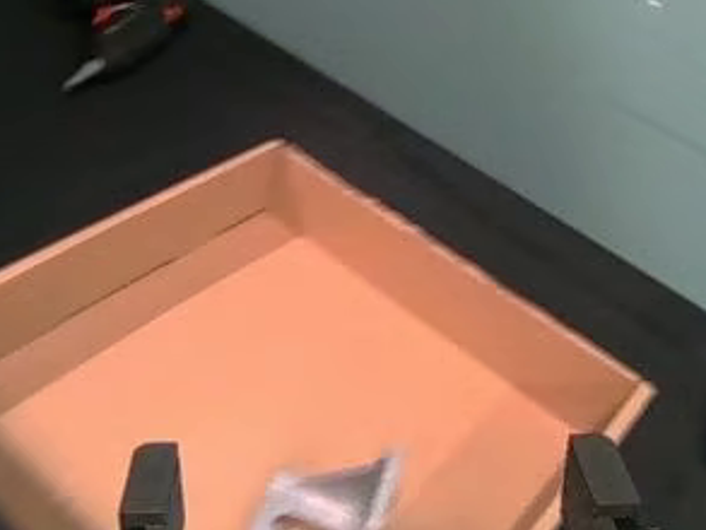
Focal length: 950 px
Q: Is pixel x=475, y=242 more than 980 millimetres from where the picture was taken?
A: No
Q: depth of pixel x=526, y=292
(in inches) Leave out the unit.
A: 18.8
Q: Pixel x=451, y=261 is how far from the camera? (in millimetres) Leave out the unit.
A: 417
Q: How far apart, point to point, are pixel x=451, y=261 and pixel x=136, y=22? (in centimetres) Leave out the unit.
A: 24.9
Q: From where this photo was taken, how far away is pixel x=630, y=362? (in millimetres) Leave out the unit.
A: 459
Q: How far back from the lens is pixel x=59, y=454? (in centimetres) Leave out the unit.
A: 33.6
